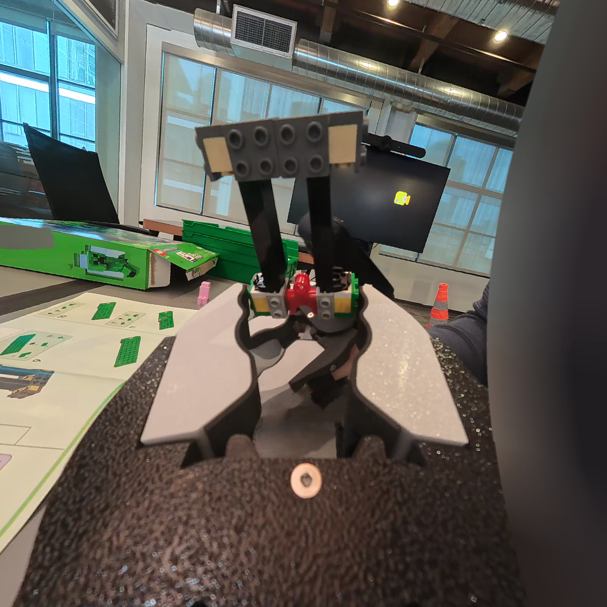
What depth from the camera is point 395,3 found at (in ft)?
8.326

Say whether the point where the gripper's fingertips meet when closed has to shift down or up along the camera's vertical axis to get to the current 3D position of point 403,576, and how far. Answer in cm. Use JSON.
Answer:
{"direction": "down", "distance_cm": 5.1}

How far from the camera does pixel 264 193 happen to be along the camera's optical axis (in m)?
0.096

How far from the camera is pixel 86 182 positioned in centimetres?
121.9

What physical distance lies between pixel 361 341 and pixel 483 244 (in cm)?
529.6

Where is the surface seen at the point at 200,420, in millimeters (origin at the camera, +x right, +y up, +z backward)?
(-26, -29, -64)

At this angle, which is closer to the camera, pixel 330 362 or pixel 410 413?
pixel 410 413

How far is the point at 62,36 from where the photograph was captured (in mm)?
3215

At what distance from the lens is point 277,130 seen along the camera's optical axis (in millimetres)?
77

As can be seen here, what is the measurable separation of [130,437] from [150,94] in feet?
16.253

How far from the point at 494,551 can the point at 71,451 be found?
0.679 feet

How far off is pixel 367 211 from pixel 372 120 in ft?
6.075

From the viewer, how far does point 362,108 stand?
3.709 metres

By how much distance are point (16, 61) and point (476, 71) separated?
19.247ft

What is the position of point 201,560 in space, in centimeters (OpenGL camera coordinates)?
(-1.6, -4.1, -4.0)

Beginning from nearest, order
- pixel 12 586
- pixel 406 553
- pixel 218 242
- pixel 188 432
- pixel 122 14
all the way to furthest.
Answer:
pixel 406 553, pixel 188 432, pixel 12 586, pixel 218 242, pixel 122 14

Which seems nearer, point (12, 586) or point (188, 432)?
point (188, 432)

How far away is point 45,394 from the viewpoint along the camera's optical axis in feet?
0.581

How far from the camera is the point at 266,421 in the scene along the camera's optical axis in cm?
22.0

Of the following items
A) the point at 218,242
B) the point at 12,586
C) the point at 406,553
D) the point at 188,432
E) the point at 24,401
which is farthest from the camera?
the point at 218,242

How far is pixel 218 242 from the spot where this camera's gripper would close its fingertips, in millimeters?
573

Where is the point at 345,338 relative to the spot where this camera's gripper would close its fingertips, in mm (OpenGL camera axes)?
(34, -38, -67)

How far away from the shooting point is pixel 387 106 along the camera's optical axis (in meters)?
3.468

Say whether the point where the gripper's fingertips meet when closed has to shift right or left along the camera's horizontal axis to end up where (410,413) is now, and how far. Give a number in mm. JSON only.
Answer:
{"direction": "right", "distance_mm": 28}

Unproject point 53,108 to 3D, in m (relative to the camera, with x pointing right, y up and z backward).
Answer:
(-3.360, 2.628, -3.429)

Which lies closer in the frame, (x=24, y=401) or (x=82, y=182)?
(x=24, y=401)

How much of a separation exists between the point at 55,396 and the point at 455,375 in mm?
245
